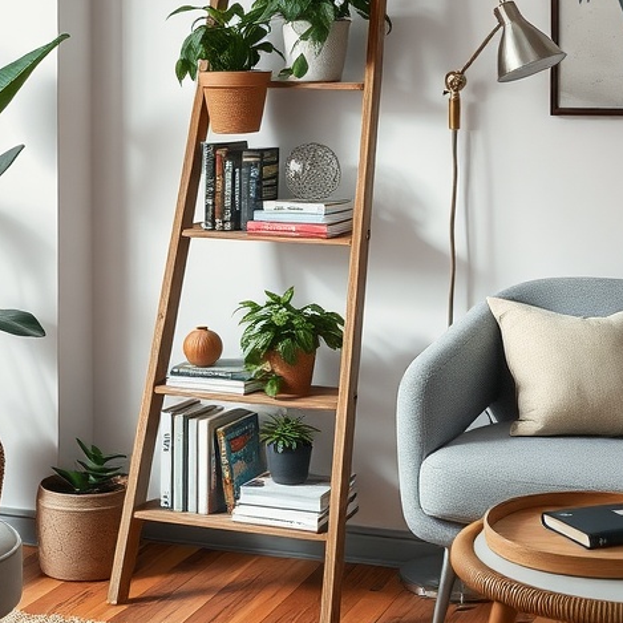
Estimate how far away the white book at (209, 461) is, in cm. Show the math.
Edge pixels: (223, 409), (198, 514)
True span ≈ 25.9 cm
Apparent span = √((223 - 198)² + (514 - 409)²) = 108 px
Focal length ≈ 1360 px
Depth = focal length · true span / apparent span = 1360 · 25.9 / 108 = 326.1 cm
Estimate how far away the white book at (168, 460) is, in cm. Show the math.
Edge pixels: (187, 399), (160, 507)
True span ≈ 27.1 cm
Apparent span = √((187 - 160)² + (507 - 399)²) = 111 px
Depth = focal length · true span / apparent span = 1360 · 27.1 / 111 = 332.0 cm
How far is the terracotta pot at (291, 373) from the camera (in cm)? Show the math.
Edge pixels: (267, 361), (315, 361)
True span ≈ 11.4 cm
Apparent span = 315 - 267 = 48 px
Depth = focal length · true span / apparent span = 1360 · 11.4 / 48 = 323.0 cm
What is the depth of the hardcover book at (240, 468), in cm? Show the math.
Edge pixels: (224, 426), (232, 511)
True span ≈ 20.8 cm
Apparent span = √((232 - 224)² + (511 - 426)²) = 85 px
Depth = focal length · true span / apparent span = 1360 · 20.8 / 85 = 332.8 cm
